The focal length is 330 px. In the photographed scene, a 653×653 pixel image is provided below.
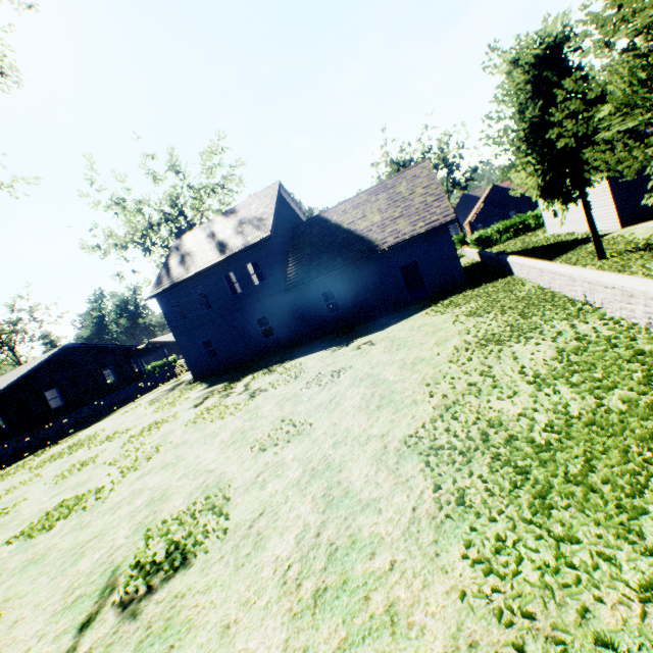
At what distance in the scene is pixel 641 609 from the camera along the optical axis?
2.13m

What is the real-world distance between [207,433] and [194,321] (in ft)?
49.9

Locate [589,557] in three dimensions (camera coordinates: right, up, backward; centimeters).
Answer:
(209, -183, -259)

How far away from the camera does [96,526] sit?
6754mm

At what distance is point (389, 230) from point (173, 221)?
87.6 feet

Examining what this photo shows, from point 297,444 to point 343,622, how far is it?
394 centimetres

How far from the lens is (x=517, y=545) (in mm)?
2912

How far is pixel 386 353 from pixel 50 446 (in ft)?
75.2

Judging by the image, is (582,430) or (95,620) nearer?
(582,430)

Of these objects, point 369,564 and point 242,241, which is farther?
point 242,241

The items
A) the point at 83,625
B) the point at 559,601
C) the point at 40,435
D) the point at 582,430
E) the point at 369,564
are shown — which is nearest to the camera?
the point at 559,601

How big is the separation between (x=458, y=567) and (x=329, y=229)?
2126cm

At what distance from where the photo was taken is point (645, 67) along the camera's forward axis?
539cm

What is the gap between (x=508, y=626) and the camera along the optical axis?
2.36 metres

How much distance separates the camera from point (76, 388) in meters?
28.3

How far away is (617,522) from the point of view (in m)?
2.74

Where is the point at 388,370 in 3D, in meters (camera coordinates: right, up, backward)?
(1.69, -1.21, -8.92)

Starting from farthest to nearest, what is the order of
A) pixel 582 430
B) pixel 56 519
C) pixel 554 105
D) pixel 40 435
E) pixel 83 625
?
pixel 40 435 → pixel 554 105 → pixel 56 519 → pixel 83 625 → pixel 582 430

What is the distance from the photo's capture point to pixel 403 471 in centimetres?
452

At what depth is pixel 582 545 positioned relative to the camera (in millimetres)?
2658

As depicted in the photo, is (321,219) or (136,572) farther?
(321,219)

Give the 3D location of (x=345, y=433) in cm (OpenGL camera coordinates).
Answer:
(37, -208, -636)

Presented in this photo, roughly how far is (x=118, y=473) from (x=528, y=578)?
10.7 meters
